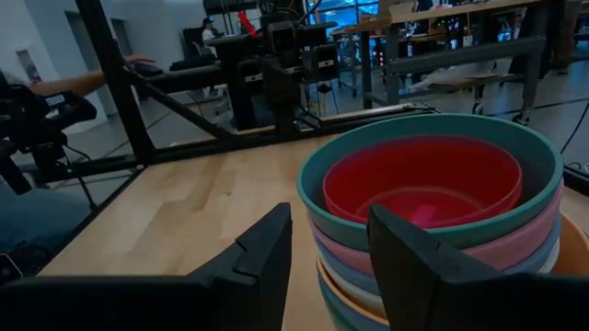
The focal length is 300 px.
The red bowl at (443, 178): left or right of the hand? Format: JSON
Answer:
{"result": "right"}
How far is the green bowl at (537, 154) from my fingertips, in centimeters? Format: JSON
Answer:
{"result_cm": 14.7}
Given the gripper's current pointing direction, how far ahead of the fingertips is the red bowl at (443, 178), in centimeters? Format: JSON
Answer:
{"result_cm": 12.5}
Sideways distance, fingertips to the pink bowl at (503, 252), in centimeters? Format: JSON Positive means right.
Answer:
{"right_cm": 8.5}
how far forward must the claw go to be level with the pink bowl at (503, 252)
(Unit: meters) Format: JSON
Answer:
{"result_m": 0.020}
